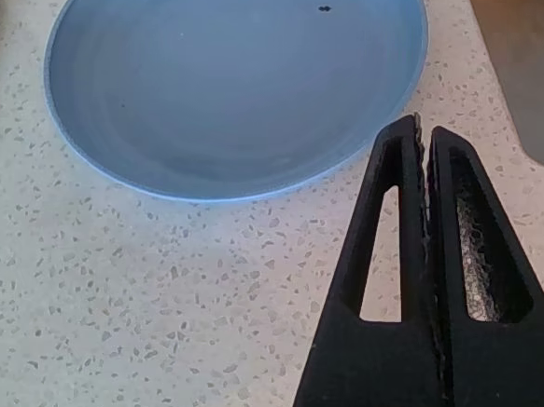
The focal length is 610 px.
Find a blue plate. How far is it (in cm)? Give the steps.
Location: (231, 47)
Opposite edges: (44, 76), (428, 34)
Span in pixels = √((428 - 44)² + (76 - 34)²) = 386 px
True span ≈ 20.0 cm
Depth = focal length · true span / span in pixels = 610 · 20.0 / 386 = 31.6 cm
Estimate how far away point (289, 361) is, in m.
0.265
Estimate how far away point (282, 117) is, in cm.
32.4
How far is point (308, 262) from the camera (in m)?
0.286
